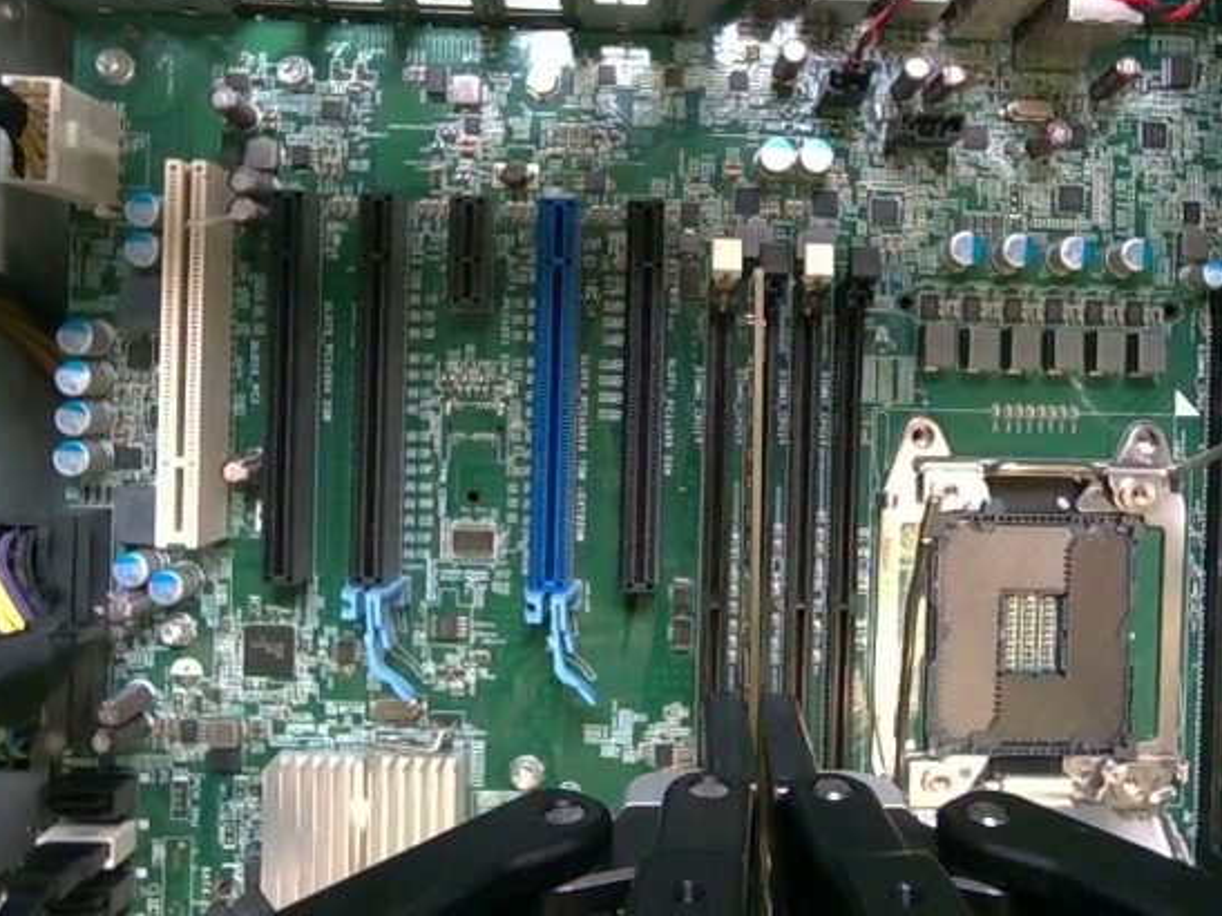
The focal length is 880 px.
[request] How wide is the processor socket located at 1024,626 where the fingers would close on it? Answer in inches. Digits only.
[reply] 1.9
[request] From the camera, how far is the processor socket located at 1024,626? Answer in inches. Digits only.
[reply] 8.5
